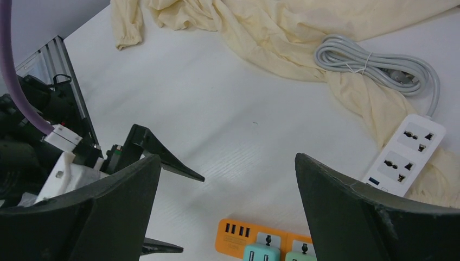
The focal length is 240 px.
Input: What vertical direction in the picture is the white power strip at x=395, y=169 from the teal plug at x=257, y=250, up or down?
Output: up
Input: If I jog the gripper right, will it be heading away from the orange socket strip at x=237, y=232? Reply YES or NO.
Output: NO
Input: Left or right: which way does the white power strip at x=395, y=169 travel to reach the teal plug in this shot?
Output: left
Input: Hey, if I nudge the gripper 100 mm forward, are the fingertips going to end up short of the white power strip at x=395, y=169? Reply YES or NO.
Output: NO
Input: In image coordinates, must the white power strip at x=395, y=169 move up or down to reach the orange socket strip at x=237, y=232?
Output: down
